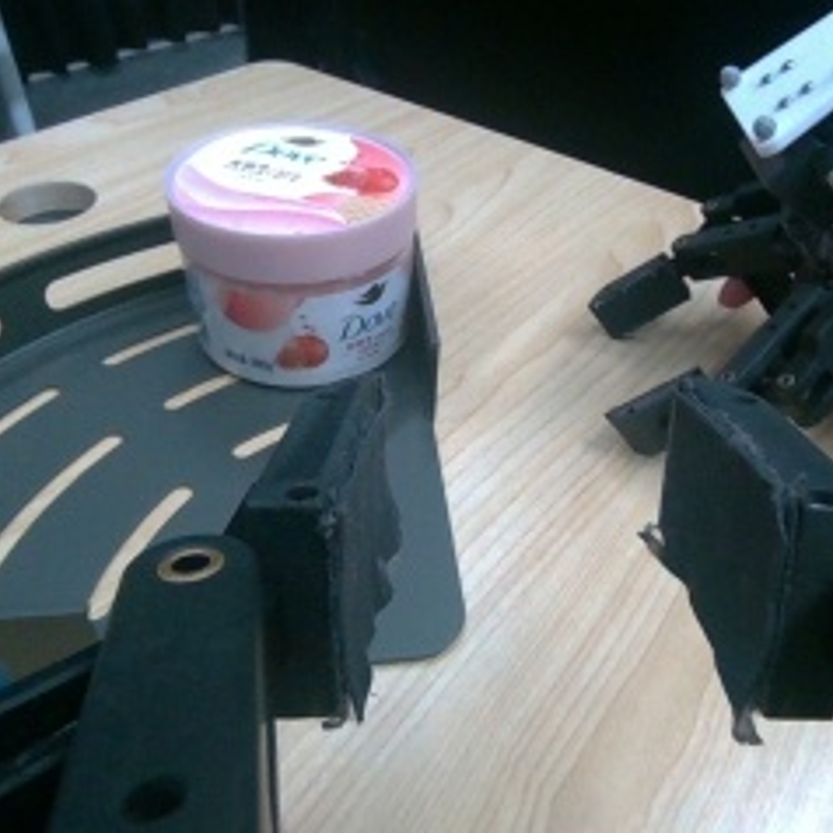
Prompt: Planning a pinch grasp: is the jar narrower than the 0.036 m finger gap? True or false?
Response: False.

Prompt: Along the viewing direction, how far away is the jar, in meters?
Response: About 0.281 m.

